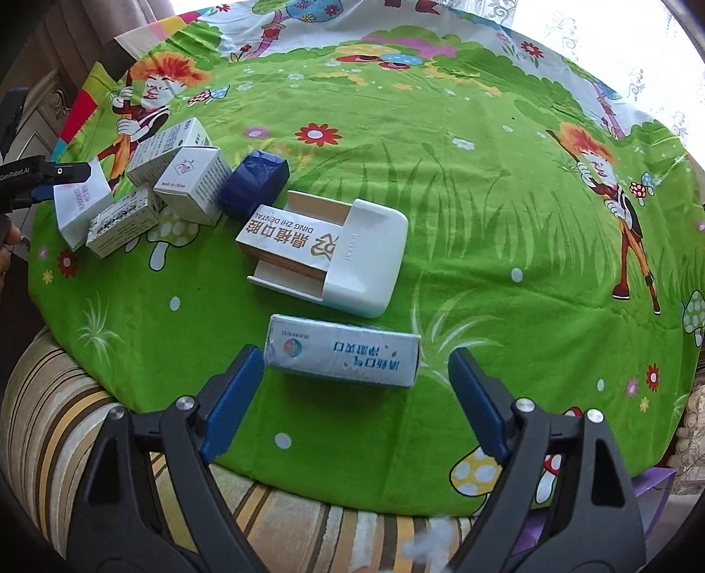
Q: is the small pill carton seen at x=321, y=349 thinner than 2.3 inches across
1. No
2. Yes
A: 2. Yes
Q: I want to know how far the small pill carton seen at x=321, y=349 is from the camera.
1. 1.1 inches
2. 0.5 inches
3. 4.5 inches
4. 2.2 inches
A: 3. 4.5 inches
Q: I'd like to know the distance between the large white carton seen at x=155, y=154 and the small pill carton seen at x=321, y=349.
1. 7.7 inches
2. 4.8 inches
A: 1. 7.7 inches
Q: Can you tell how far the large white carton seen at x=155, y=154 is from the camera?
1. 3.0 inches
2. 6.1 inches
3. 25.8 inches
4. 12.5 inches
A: 2. 6.1 inches
